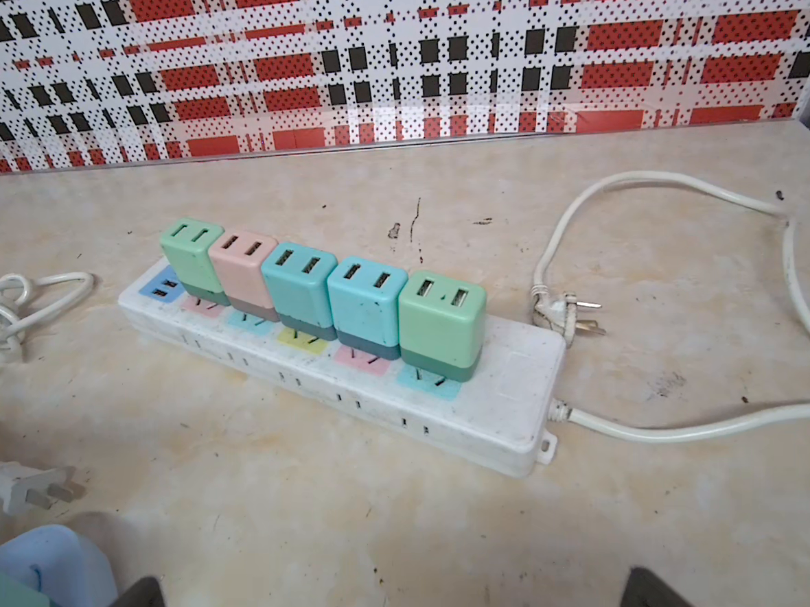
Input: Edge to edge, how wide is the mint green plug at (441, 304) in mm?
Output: ~44 millimetres
